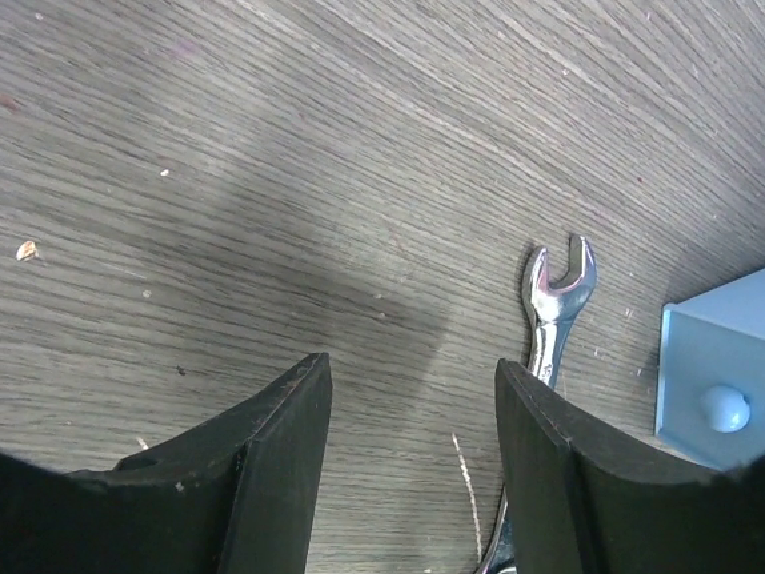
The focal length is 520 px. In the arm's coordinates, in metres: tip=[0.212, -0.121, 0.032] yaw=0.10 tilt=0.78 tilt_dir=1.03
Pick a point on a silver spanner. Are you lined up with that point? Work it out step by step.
Silver spanner: pixel (553, 305)
Going straight down, the gripper lands at: (377, 345)
Error right in the image ~ 0.072 m
Error up in the image ~ 0.005 m
Image right, in the arm's axes = (cos(yaw), sin(yaw)) = (cos(0.10), sin(0.10)) = (0.995, 0.100)
Image up, in the arm's axes = (-sin(yaw), cos(yaw)) = (-0.100, 0.995)
Move = error right * image right + error up * image up = 0.072 * (0.995, 0.100) + 0.005 * (-0.100, 0.995) = (0.071, 0.012) m
Goal = tip + move = (0.212, -0.121) + (0.071, 0.012) = (0.283, -0.109) m
Distance to move = sqrt(0.071**2 + 0.012**2) = 0.072 m
Lined up (within 0.02 m)? 0.072 >= 0.02, so no
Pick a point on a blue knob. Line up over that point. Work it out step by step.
Blue knob: pixel (725, 405)
Going straight down, the gripper lands at: (377, 345)
Error right in the image ~ 0.138 m
Error up in the image ~ -0.037 m
Image right, in the arm's axes = (cos(yaw), sin(yaw)) = (cos(0.10), sin(0.10)) = (0.995, 0.100)
Image up, in the arm's axes = (-sin(yaw), cos(yaw)) = (-0.100, 0.995)
Move = error right * image right + error up * image up = 0.138 * (0.995, 0.100) + (-0.037) * (-0.100, 0.995) = (0.141, -0.023) m
Goal = tip + move = (0.212, -0.121) + (0.141, -0.023) = (0.353, -0.144) m
Distance to move = sqrt(0.141**2 + (-0.023)**2) = 0.143 m
Lined up before moving (within 0.02 m)? 0.143 >= 0.02, so no
